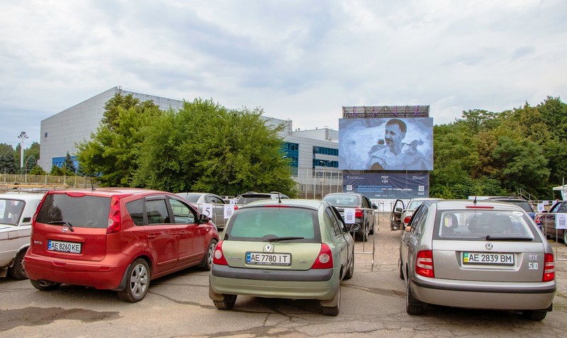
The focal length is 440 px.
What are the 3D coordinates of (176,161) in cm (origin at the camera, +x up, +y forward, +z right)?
(41, 2586, -628)

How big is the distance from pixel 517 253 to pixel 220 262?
11.7ft

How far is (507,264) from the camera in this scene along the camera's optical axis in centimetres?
511

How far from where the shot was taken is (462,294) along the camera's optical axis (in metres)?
5.07

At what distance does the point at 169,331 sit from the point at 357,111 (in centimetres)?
4431

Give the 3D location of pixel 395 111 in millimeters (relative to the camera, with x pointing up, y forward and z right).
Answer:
(6070, 46750, 11877)

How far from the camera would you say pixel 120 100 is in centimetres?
4569

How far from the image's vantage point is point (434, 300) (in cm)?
523

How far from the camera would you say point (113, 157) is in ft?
107

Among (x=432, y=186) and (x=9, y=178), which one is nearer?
(x=9, y=178)

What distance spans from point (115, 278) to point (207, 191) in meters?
19.2

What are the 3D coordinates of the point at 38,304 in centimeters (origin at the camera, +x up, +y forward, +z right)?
(-192, 627, -347)

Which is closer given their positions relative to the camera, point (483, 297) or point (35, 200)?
point (483, 297)

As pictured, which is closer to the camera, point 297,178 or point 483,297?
point 483,297

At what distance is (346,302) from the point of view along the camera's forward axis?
668 cm

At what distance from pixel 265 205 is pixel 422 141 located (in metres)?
38.6

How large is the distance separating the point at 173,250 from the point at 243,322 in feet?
7.95

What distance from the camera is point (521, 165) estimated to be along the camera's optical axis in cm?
5597

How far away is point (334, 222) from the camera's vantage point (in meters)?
6.94

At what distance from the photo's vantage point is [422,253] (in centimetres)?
541

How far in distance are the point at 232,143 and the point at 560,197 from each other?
4637cm

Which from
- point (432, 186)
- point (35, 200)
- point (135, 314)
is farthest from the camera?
point (432, 186)

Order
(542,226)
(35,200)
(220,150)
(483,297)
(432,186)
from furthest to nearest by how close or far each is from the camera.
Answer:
1. (432,186)
2. (220,150)
3. (542,226)
4. (35,200)
5. (483,297)
